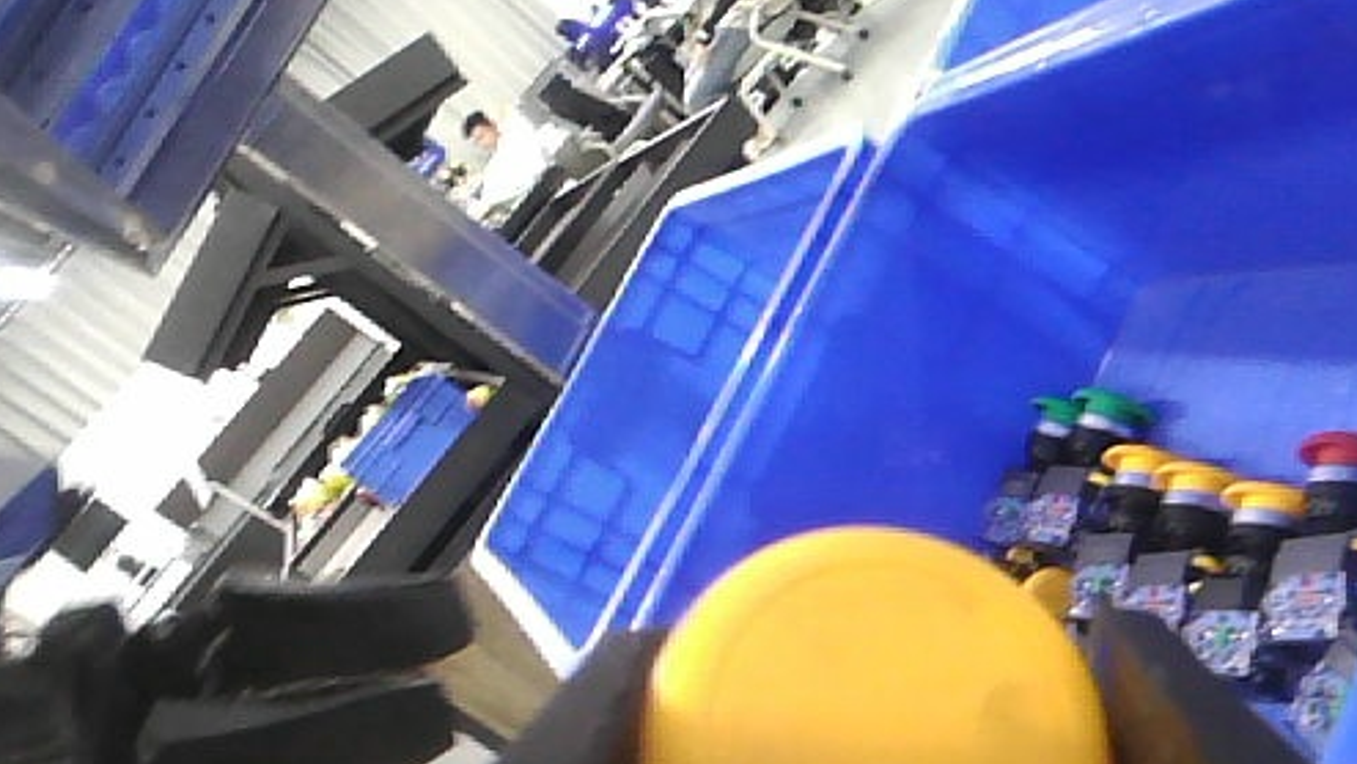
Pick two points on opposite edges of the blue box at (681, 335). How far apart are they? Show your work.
True size ≈ 31.8 cm
Edges: (522, 618), (777, 165)
Apparent size = √((777 − 522)² + (618 − 165)²) = 520 px
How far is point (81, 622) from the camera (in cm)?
38.2
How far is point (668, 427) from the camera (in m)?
1.070
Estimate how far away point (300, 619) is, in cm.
40.6
